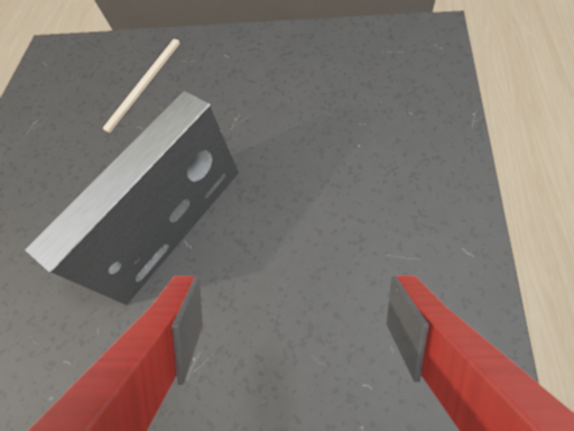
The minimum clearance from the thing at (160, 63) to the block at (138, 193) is 0.15 m.
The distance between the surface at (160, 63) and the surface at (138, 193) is 0.28 m.
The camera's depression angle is 63°.
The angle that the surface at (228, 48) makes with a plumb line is 90°.
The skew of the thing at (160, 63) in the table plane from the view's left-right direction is 65°.
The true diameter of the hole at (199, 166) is 0.03 m.
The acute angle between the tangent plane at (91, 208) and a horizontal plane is 0°.
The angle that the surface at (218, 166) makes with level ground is 90°.
